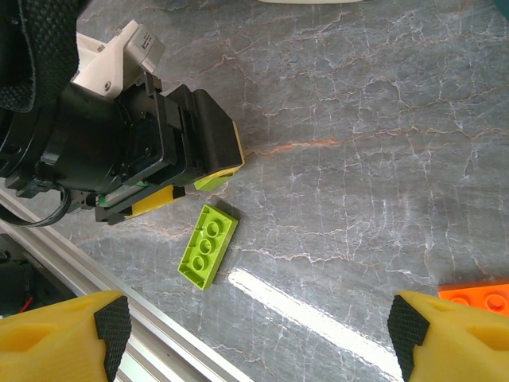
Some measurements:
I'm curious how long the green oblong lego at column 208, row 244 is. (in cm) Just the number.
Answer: 6.6
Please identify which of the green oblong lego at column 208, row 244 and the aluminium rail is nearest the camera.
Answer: green oblong lego
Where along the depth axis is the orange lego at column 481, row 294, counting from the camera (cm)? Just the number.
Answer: 15.9
